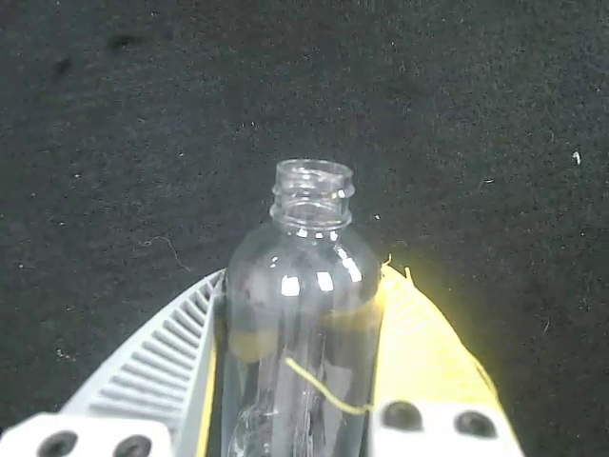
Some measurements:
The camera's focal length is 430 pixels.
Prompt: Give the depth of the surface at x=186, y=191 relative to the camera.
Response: About 179 mm.

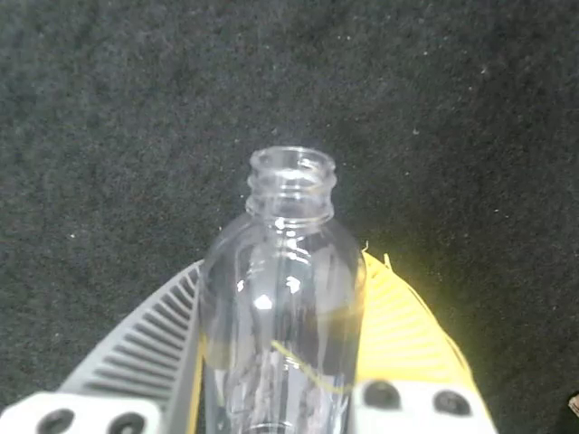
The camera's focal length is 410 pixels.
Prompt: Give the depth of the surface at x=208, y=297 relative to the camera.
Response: About 108 mm.

